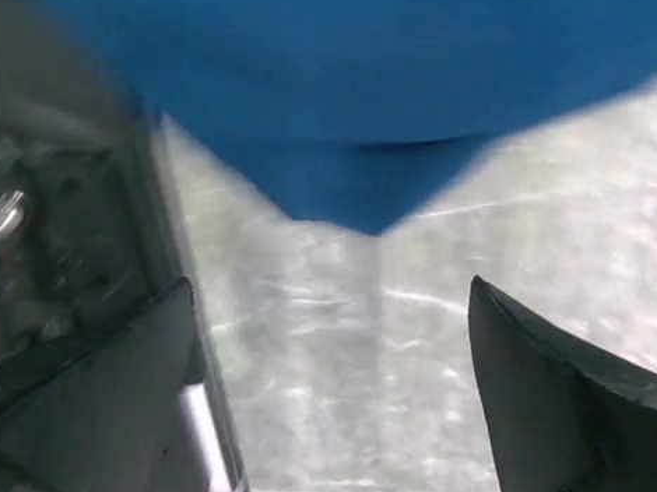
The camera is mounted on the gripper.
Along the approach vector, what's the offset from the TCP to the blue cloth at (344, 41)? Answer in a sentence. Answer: Counting only the direction the gripper points, the blue cloth at (344, 41) is ahead of the jaw tips by 3 inches.
